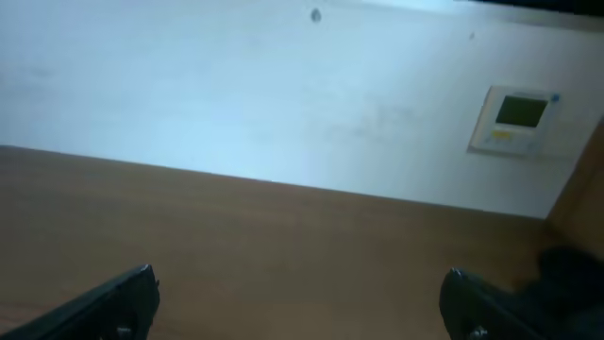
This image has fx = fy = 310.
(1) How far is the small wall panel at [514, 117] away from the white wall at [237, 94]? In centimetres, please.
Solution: 53.1 cm
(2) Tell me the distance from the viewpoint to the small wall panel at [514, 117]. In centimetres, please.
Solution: 57.3 cm
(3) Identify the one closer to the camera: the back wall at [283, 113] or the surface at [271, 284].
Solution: the surface at [271, 284]
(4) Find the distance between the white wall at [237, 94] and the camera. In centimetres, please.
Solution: 60.0 cm
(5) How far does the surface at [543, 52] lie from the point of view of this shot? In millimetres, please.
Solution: 533 mm
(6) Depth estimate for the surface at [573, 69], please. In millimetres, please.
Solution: 540 mm
